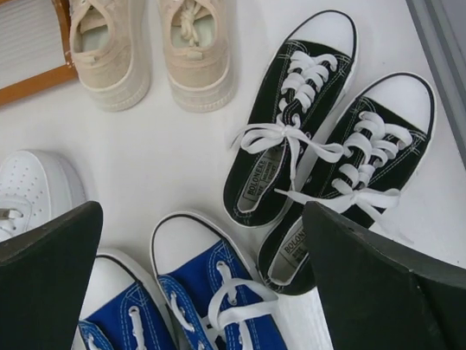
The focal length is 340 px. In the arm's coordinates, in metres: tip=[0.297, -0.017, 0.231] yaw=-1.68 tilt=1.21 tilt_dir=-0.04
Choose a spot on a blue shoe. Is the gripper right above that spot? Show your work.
Blue shoe: pixel (126, 329)
Where the gripper would land: (239, 246)
Offset right in the image ≈ -0.100 m
Offset up in the image ≈ -0.072 m
Image right, in the arm's axes = (cos(yaw), sin(yaw)) = (cos(-1.68), sin(-1.68)) = (-0.109, -0.994)
Image up, in the arm's axes = (-sin(yaw), cos(yaw)) = (0.994, -0.109)
Move = offset right × image right + offset up × image up = -0.100 × (-0.109, -0.994) + (-0.072) × (0.994, -0.109) = (-0.061, 0.107) m
New position = tip + move = (0.297, -0.017) + (-0.061, 0.107) = (0.236, 0.090) m
Distance to move = √((-0.061)² + 0.107²) = 0.123 m
Lined up (within 0.02 m)? 0.123 ≥ 0.02, so no
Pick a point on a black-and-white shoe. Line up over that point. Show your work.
Black-and-white shoe: pixel (384, 132)
Where the gripper would land: (239, 246)
Offset right in the image ≈ 0.137 m
Offset up in the image ≈ 0.096 m
Image right, in the arm's axes = (cos(yaw), sin(yaw)) = (cos(-1.68), sin(-1.68)) = (-0.109, -0.994)
Image up, in the arm's axes = (-sin(yaw), cos(yaw)) = (0.994, -0.109)
Move = offset right × image right + offset up × image up = 0.137 × (-0.109, -0.994) + 0.096 × (0.994, -0.109) = (0.080, -0.147) m
New position = tip + move = (0.297, -0.017) + (0.080, -0.147) = (0.377, -0.164) m
Distance to move = √(0.080² + (-0.147)²) = 0.167 m
Lined up already (within 0.02 m)? 0.167 ≥ 0.02, so no
